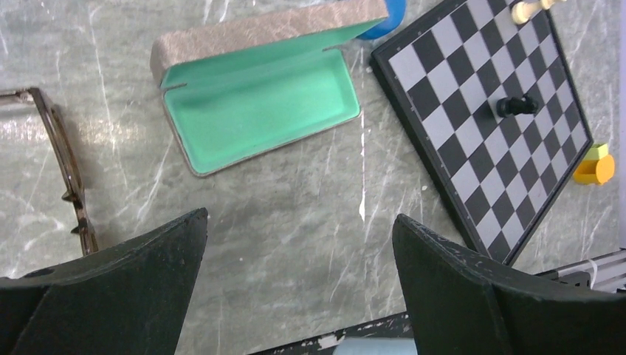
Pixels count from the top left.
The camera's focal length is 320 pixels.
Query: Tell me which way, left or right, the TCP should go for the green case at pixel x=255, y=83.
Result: Measured against the claw, the green case at pixel x=255, y=83 lies left.
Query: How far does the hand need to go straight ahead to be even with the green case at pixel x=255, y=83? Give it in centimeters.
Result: Measured along the approach axis, the fingertips are short of the green case at pixel x=255, y=83 by 14.8 centimeters.
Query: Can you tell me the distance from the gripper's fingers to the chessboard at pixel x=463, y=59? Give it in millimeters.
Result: The distance from the fingertips to the chessboard at pixel x=463, y=59 is 311 millimeters.
